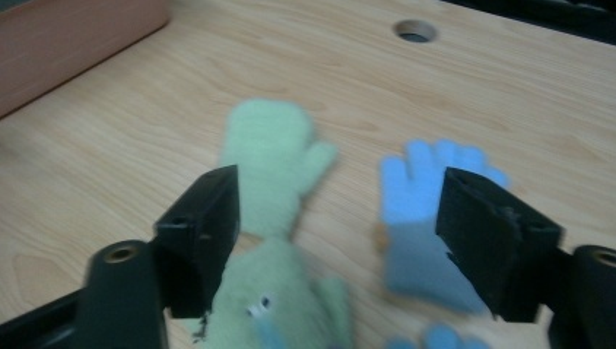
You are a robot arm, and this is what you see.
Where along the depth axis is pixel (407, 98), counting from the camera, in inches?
Looks like 11.4 inches.
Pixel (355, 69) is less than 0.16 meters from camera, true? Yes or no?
no
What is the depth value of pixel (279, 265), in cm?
That's 16.8 centimeters.
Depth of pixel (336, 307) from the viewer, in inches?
Maybe 6.7 inches.
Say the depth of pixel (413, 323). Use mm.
That's 178 millimeters.
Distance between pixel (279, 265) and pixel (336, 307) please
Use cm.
Looks like 3.9 centimeters.
